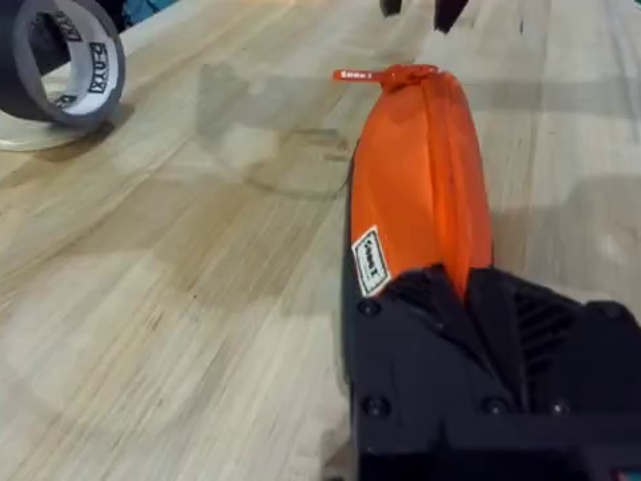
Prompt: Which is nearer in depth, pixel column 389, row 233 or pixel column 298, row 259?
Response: pixel column 389, row 233

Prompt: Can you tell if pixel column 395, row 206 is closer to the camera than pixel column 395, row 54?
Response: yes

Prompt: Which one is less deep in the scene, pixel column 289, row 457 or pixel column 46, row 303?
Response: pixel column 289, row 457

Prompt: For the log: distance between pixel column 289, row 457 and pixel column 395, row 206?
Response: 4.9 in

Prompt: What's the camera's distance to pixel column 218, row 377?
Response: 9.8 in

